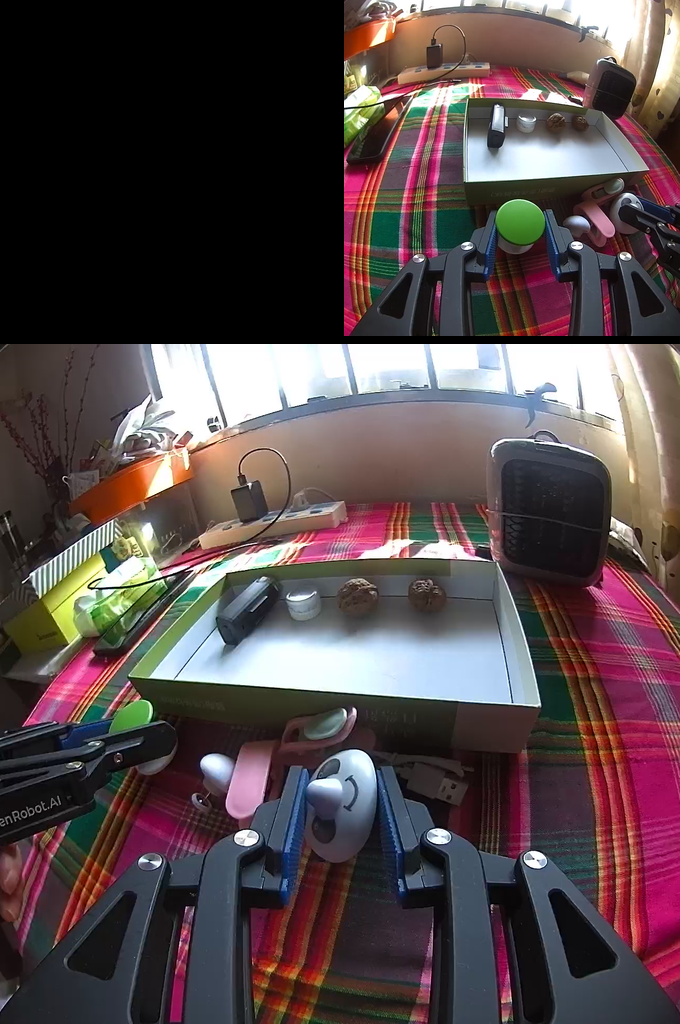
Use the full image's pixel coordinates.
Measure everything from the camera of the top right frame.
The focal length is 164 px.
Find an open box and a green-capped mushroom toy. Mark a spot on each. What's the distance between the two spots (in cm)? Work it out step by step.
Open box: at (547, 190), depth ≈ 15.1 cm
Green-capped mushroom toy: at (519, 222), depth ≈ 10.1 cm
Offset in the image plane ≈ 3.0 cm
Depth offset = 15.1 - 10.1 = 5.0 cm
Distance = sqrt(offset in the image plane^2 + depth offset^2) = sqrt(3.0^2 + 5.0^2) = 5.8 cm
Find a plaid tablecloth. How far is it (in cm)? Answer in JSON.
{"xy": [388, 204], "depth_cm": 12.1}
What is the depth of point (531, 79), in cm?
40.9
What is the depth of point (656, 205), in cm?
12.7
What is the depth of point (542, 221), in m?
0.10
